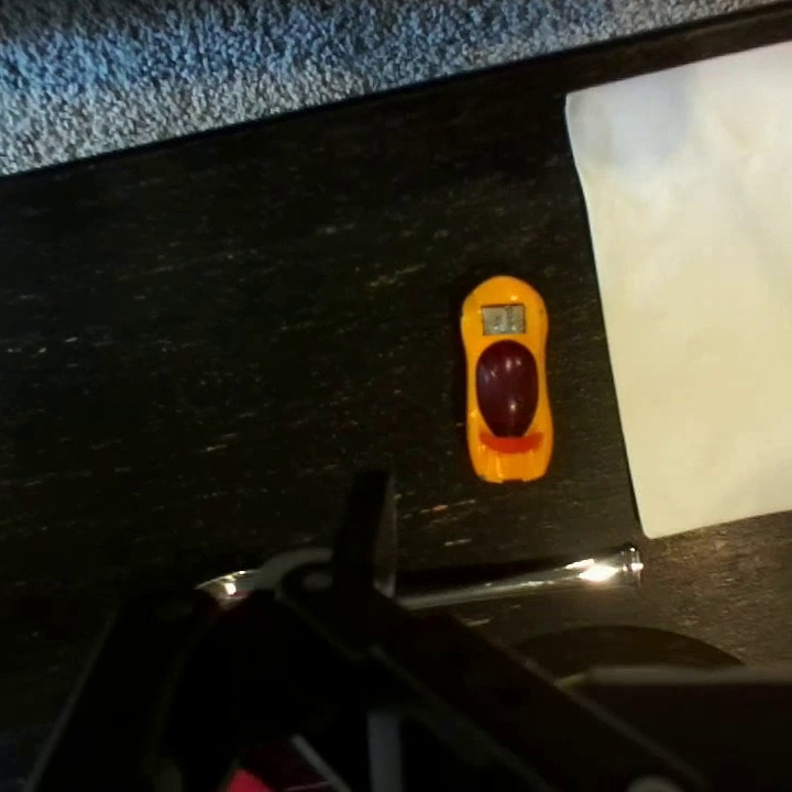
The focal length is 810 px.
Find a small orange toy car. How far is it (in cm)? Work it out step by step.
Position in the image: (503, 309)
Endpoints: (501, 276), (511, 479)
Span in pixels = sqrt((511 - 501)^2 + (479 - 276)^2) = 203 px
Real span ≈ 7.2 cm
Depth = focal length * real span / span in pixels = 810 * 7.2 / 203 = 28.7 cm
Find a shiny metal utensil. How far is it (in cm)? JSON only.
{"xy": [611, 570], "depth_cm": 31.8}
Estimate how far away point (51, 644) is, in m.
0.327
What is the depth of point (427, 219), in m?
0.283
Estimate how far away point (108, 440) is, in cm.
30.5
